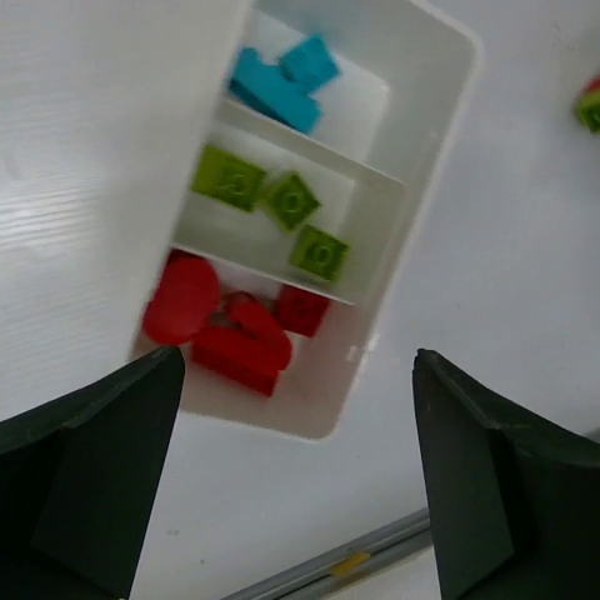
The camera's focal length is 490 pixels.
**Question:** How wide do my fingers need to spread to hold the lime green brick located at [319, 253] (centimeters)? Roughly is fine. Just the number.
**Answer:** 4

**Question:** Based on this photo, what's the distance between the lime green brick located at [319, 253] and the cyan lego located at [308, 65] (centimeters)? Roughly is fine. Just the number.
**Answer:** 13

**Question:** Not the length, the width: how wide is the cyan lego located at [308, 65] (centimeters)? Roughly is fine. Just the number.
**Answer:** 3

**Question:** How much is the width of the red lego located at [300, 311] (centimeters)? Roughly is fine. Just the number.
**Answer:** 4

